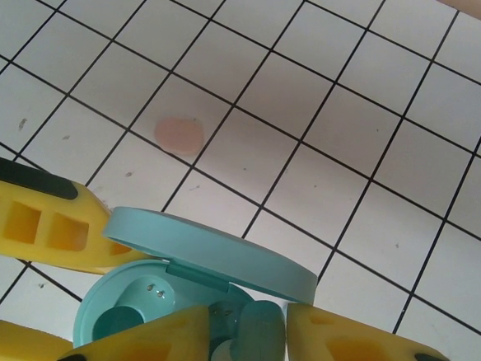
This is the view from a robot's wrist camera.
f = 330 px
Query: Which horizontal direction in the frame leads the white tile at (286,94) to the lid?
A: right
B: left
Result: B
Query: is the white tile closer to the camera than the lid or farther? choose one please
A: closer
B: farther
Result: B
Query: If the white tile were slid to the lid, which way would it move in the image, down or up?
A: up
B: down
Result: B
